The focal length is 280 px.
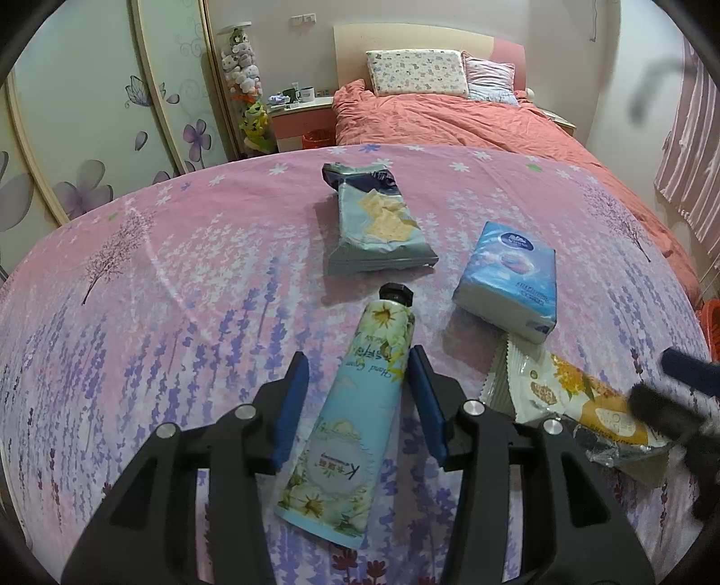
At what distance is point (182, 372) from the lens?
0.125 m

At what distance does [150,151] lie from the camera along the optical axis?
0.882 metres

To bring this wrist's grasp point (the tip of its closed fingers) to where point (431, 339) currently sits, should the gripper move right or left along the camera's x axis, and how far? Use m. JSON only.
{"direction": "right", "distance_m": 0.036}

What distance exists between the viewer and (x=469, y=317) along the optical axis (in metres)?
0.138

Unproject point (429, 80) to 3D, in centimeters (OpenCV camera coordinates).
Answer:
(45.0, -134.7, 133.1)

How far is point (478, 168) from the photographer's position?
243 mm

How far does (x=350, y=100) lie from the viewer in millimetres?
1253

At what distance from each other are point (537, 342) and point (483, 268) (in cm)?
4.4

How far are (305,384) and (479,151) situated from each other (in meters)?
0.309

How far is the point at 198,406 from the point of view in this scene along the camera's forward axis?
0.113 m

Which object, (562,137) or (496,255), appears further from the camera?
(562,137)

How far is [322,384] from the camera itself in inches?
4.75

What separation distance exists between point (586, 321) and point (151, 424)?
26.0 cm

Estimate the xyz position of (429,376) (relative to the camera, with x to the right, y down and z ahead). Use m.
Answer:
(0.026, 0.030, 0.094)

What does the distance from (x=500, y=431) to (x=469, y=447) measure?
0.010m

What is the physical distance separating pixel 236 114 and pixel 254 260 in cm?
204.0

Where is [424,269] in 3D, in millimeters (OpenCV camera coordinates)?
(39, -14, 161)

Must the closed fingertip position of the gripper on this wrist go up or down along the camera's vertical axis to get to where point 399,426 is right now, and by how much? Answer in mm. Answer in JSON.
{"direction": "down", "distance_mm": 22}

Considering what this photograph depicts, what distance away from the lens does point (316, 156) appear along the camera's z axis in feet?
0.885

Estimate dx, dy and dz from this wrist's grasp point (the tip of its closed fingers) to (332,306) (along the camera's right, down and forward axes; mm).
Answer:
(-14, -28, 17)

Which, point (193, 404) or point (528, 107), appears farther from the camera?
point (528, 107)

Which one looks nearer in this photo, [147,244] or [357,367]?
[357,367]

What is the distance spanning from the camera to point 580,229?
184mm

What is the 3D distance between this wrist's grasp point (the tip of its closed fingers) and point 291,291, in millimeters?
58

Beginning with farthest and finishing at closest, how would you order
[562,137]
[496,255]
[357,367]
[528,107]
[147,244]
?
[528,107] > [562,137] > [147,244] > [496,255] > [357,367]

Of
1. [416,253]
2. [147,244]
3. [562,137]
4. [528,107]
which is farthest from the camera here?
[528,107]

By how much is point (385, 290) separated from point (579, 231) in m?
0.197
